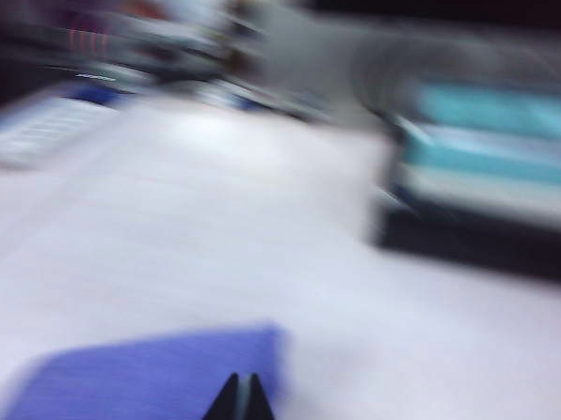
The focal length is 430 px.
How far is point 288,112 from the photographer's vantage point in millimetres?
621

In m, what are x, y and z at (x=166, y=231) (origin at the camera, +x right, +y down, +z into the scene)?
(-0.111, 0.021, 0.418)

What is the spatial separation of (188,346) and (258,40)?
1.563 feet

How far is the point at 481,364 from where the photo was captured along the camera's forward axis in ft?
1.004

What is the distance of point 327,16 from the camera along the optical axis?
38.6 centimetres

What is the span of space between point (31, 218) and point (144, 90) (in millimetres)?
300

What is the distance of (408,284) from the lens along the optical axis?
1.205ft

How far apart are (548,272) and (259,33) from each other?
0.460m

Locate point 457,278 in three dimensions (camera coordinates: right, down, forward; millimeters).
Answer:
(155, 60, 373)

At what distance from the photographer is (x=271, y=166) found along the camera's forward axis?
0.516 m

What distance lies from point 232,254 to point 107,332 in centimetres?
12.1

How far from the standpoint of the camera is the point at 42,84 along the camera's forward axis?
66.7 centimetres

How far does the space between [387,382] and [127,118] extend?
49.4 cm

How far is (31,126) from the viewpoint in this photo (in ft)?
1.761

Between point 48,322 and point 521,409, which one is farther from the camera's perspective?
point 48,322

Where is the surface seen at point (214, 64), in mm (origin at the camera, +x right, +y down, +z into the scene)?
(-103, -227, 669)

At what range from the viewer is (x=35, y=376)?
0.810ft

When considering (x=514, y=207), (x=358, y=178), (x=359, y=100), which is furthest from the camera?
(x=359, y=100)

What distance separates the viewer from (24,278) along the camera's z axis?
36.6 cm

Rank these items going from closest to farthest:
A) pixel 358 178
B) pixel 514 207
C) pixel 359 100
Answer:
pixel 514 207, pixel 358 178, pixel 359 100

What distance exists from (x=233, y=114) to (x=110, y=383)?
0.456m

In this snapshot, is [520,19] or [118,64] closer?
[520,19]

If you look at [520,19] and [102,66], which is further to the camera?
[102,66]
